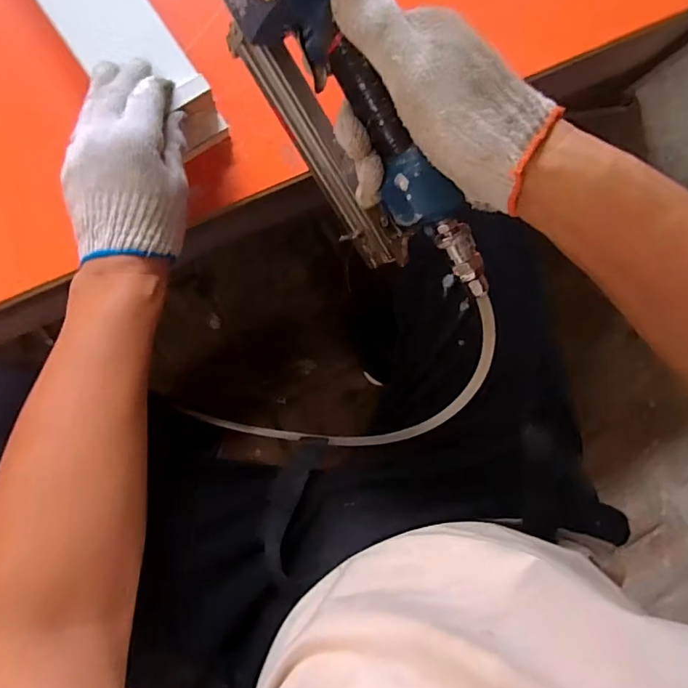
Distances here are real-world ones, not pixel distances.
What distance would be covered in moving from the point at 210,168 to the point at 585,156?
327 millimetres

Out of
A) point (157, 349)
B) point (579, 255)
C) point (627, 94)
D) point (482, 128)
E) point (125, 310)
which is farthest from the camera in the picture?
point (627, 94)

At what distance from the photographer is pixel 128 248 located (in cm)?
35.1

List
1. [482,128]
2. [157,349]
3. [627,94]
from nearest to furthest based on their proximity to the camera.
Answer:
[482,128]
[157,349]
[627,94]

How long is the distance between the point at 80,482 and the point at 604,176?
347 mm

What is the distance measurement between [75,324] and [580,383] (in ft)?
3.435

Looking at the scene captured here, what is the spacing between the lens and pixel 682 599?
1018 millimetres

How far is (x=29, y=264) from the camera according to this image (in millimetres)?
435

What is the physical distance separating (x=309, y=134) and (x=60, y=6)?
25.1 centimetres

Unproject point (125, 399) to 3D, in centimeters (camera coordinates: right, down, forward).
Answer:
(-15.3, 3.7, 33.7)

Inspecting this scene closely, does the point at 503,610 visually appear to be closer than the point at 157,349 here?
Yes

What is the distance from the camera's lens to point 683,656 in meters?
0.226

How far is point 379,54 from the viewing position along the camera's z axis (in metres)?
0.247

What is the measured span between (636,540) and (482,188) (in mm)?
1097

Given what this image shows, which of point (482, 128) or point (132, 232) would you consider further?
point (132, 232)

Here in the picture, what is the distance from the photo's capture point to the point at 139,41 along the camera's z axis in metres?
0.405

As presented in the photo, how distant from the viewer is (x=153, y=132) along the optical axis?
1.151 feet

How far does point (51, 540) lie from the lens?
0.274 m

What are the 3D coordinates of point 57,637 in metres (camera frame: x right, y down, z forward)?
(-0.145, 0.147, 0.249)

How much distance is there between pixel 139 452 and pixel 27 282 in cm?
22.0

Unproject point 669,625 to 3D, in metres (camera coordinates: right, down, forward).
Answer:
(0.164, 0.142, 0.252)

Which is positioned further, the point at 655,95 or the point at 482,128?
the point at 655,95

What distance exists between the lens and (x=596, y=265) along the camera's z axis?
295 mm
